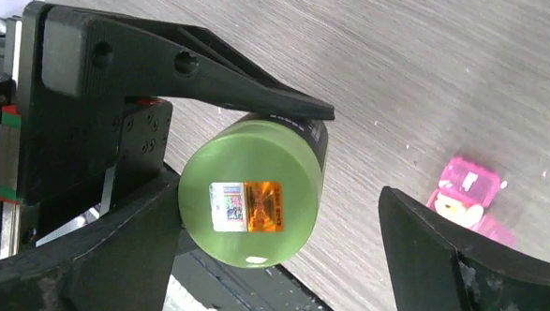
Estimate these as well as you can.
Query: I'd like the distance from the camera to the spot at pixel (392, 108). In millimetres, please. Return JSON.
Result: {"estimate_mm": 351}
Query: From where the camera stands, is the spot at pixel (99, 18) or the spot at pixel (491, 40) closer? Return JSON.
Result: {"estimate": "spot at pixel (99, 18)"}
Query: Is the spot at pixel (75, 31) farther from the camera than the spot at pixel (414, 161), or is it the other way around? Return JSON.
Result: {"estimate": "spot at pixel (414, 161)"}
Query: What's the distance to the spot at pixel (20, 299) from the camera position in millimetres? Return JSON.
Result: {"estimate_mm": 62}
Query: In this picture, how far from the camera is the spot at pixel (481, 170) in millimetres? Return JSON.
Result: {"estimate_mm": 304}
